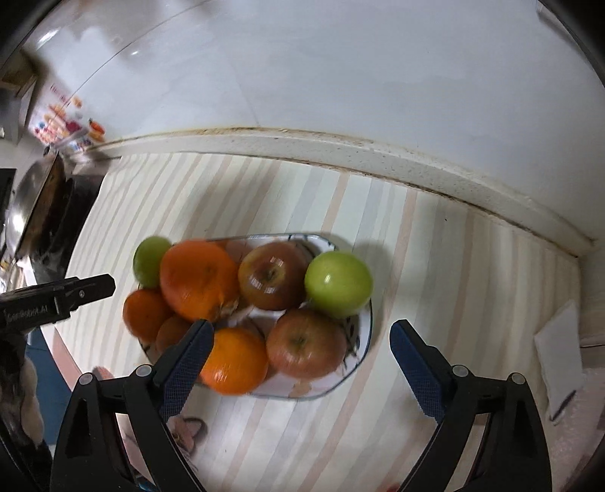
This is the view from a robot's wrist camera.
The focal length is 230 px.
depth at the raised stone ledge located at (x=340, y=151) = 25.4 centimeters
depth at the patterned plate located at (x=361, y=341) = 19.0 centimeters
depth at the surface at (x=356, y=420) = 18.8 centimeters
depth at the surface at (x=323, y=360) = 15.7 centimeters
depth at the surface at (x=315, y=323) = 16.5 centimeters
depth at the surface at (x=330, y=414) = 19.5 centimeters
